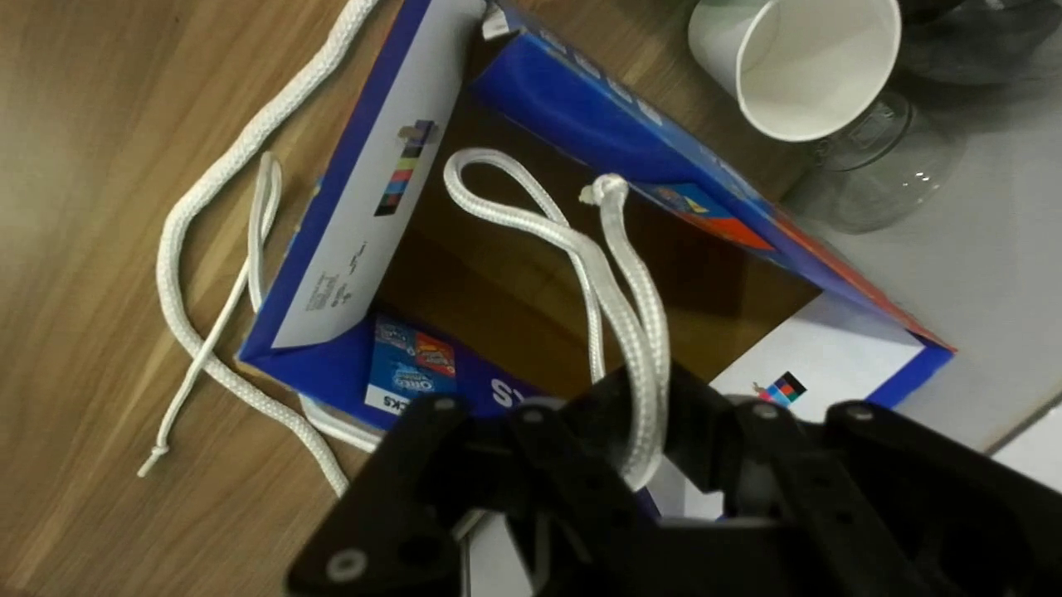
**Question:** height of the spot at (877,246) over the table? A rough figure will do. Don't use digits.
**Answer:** seventy-two millimetres

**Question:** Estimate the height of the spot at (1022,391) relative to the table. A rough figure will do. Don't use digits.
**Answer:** two hundred sixteen millimetres

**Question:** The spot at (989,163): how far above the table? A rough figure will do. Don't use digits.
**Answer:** eighty-five millimetres

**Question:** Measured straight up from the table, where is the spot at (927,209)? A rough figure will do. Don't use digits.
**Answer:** seventy-six millimetres

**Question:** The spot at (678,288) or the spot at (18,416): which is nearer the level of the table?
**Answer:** the spot at (18,416)

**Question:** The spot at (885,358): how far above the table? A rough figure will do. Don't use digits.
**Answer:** two hundred eleven millimetres

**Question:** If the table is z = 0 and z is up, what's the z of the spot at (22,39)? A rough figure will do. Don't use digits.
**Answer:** zero millimetres

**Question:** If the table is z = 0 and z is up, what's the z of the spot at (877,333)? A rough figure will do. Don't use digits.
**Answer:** one hundred ninety-eight millimetres

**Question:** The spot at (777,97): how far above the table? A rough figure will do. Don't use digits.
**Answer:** forty-four millimetres

